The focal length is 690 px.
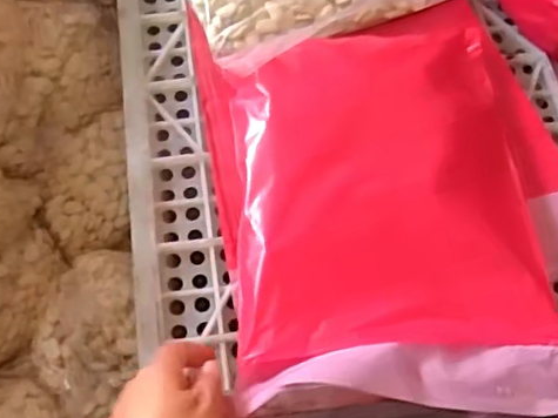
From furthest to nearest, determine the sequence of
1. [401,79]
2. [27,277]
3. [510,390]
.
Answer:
1. [27,277]
2. [401,79]
3. [510,390]

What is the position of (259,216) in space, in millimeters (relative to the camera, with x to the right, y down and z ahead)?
(-15, 6, 497)

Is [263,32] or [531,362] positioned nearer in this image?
[531,362]

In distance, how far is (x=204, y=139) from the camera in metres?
0.590

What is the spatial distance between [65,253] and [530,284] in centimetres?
45.1

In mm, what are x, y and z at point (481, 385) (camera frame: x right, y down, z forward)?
(135, 118, 460)

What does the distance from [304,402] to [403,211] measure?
0.516 feet

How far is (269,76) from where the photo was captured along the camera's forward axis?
546 mm

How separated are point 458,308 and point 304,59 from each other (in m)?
0.230

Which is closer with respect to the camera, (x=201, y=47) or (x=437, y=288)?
(x=437, y=288)

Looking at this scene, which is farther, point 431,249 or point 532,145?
point 532,145

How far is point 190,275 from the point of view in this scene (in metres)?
0.540

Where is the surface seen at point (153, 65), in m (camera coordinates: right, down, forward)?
(-0.116, -0.132, 0.632)

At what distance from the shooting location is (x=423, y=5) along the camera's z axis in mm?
647

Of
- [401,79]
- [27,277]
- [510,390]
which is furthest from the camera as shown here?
[27,277]

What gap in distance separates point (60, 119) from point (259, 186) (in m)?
0.283

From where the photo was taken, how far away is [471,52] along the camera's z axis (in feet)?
2.014

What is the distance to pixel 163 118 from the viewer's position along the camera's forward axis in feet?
1.991

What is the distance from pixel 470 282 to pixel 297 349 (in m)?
0.138

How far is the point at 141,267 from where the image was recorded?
1.752 ft

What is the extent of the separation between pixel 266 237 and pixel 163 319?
0.106m

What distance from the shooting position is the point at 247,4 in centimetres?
61.5

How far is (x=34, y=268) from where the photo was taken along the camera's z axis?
2.180 ft
